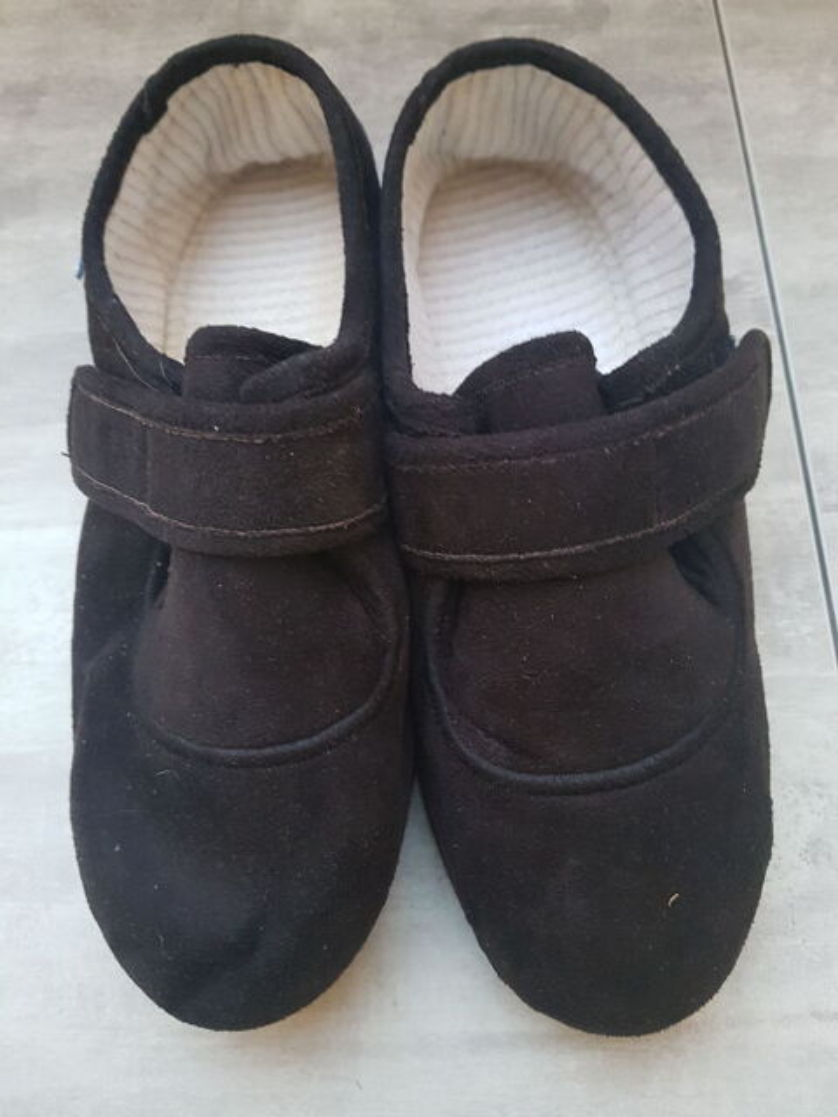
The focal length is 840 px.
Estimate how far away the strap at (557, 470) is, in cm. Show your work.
Edge pixels: (399, 530), (766, 425)
Real size ≈ 10.0 cm
Size in pixels = √((766 − 399)² + (530 − 425)²) = 382 px
Depth = focal length × real size ÷ size in pixels = 840 × 10.0 ÷ 382 = 22.0 cm
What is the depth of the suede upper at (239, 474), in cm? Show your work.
Edge pixels: (239, 37), (239, 1030)
Real size ≈ 27.2 cm
Size in pixels = 1030 − 37 = 993 px
Depth = focal length × real size ÷ size in pixels = 840 × 27.2 ÷ 993 = 23.0 cm
